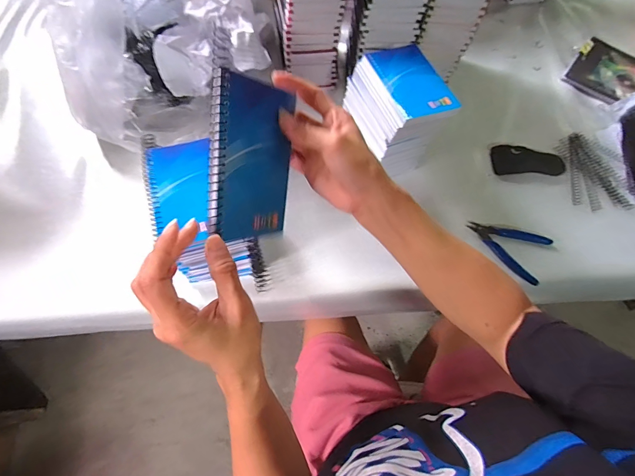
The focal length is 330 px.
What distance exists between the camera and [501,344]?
1.075 ft

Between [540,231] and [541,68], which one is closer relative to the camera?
[540,231]

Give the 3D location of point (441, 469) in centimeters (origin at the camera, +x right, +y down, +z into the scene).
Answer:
(9.6, 17.8, 25.8)

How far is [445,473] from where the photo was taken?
0.831 ft

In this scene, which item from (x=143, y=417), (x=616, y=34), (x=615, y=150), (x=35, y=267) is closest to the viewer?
(x=35, y=267)

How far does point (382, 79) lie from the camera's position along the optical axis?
0.432 metres

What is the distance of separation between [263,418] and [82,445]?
3.460ft

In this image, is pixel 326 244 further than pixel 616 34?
No

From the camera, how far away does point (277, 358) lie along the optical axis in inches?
44.49

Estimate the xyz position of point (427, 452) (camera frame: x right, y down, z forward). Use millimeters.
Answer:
(91, 177, 277)

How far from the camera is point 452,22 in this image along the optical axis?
532mm

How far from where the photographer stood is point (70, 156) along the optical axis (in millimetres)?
532

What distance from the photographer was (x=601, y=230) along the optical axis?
52.5 cm

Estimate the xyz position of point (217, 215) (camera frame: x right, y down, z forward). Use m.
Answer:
(-0.078, -0.017, 0.261)

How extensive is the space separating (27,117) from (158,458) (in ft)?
3.127

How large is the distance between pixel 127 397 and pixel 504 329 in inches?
44.52

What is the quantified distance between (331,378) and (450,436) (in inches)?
10.99

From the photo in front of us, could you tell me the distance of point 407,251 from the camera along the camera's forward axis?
31.7cm

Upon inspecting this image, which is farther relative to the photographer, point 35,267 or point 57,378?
point 57,378

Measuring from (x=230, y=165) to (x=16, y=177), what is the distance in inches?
17.03

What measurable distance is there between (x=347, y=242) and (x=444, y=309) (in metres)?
0.178

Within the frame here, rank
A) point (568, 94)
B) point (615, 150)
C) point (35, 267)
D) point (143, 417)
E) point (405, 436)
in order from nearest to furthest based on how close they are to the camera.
1. point (405, 436)
2. point (35, 267)
3. point (615, 150)
4. point (568, 94)
5. point (143, 417)

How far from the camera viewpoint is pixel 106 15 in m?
0.452
